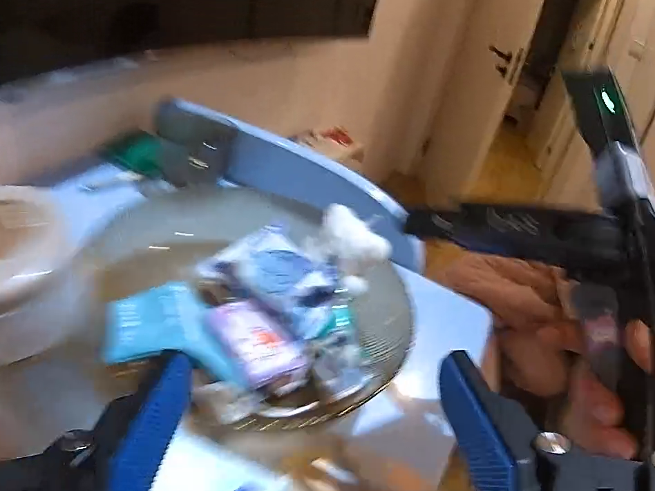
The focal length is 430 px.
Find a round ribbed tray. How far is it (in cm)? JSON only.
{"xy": [155, 242], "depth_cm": 38.5}
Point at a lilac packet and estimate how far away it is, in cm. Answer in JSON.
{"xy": [274, 364], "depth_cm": 28.7}
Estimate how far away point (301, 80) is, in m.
1.02
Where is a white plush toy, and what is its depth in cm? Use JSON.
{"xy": [347, 242], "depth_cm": 36.8}
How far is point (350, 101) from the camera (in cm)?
140.0
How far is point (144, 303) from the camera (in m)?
0.30
